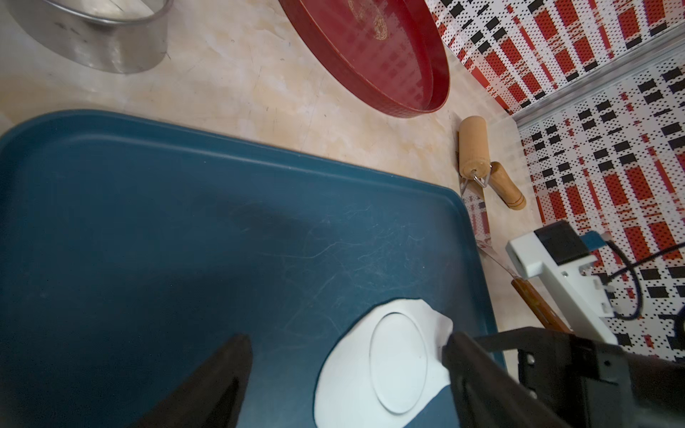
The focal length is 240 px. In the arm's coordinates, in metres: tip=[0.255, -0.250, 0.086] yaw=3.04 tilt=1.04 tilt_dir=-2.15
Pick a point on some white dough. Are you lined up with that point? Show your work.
White dough: pixel (384, 373)
Spot straight below the gripper: (279, 338)
Error right in the image ≈ 0.082 m
Error up in the image ≈ -0.026 m
Image right, in the arm's axes = (cos(yaw), sin(yaw)) = (cos(3.04), sin(3.04)) = (-0.995, 0.101)
Image up, in the arm's axes = (-sin(yaw), cos(yaw)) = (-0.101, -0.995)
Move = error right × image right + error up × image up = 0.082 × (-0.995, 0.101) + (-0.026) × (-0.101, -0.995) = (-0.079, 0.034) m
New position = tip + move = (0.255, -0.250) + (-0.079, 0.034) = (0.176, -0.216) m
Length of the move = √((-0.079)² + 0.034²) = 0.086 m
Lined up (within 0.02 m)? 0.086 ≥ 0.02, so no
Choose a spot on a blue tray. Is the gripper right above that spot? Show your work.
Blue tray: pixel (177, 238)
Spot straight below the gripper: (279, 338)
Error right in the image ≈ -0.062 m
Error up in the image ≈ 0.047 m
Image right, in the arm's axes = (cos(yaw), sin(yaw)) = (cos(3.04), sin(3.04)) = (-0.995, 0.101)
Image up, in the arm's axes = (-sin(yaw), cos(yaw)) = (-0.101, -0.995)
Move = error right × image right + error up × image up = -0.062 × (-0.995, 0.101) + 0.047 × (-0.101, -0.995) = (0.057, -0.053) m
New position = tip + move = (0.255, -0.250) + (0.057, -0.053) = (0.312, -0.303) m
Length of the move = √(0.057² + (-0.053)²) = 0.078 m
Lined up (within 0.02 m)? 0.078 ≥ 0.02, so no
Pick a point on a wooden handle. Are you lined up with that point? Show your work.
Wooden handle: pixel (503, 184)
Spot straight below the gripper: (279, 338)
Error right in the image ≈ 0.349 m
Error up in the image ≈ 0.197 m
Image right, in the arm's axes = (cos(yaw), sin(yaw)) = (cos(3.04), sin(3.04)) = (-0.995, 0.101)
Image up, in the arm's axes = (-sin(yaw), cos(yaw)) = (-0.101, -0.995)
Move = error right × image right + error up × image up = 0.349 × (-0.995, 0.101) + 0.197 × (-0.101, -0.995) = (-0.367, -0.161) m
New position = tip + move = (0.255, -0.250) + (-0.367, -0.161) = (-0.112, -0.411) m
Length of the move = √((-0.367)² + (-0.161)²) = 0.401 m
Lined up (within 0.02 m)? 0.401 ≥ 0.02, so no
